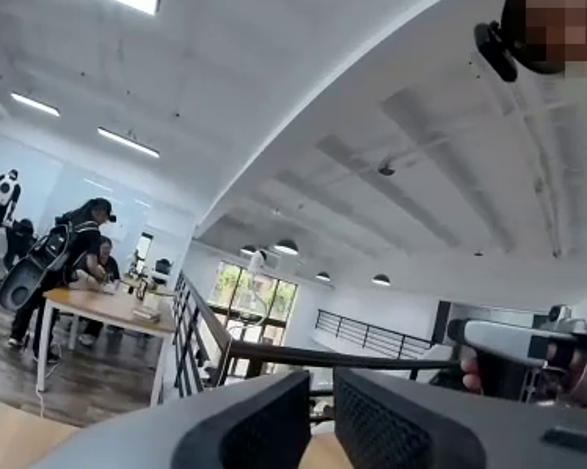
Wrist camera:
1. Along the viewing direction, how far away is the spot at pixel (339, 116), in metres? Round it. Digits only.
1.1
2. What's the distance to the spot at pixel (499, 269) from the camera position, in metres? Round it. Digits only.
4.5
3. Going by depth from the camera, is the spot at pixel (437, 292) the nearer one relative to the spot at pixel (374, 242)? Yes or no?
Yes.
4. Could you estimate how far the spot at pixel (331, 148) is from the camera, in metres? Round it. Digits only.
3.7
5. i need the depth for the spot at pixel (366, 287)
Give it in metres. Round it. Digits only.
6.8
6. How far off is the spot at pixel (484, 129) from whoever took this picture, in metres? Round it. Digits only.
2.1
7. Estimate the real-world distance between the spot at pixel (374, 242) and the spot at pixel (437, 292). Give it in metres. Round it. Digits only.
2.2
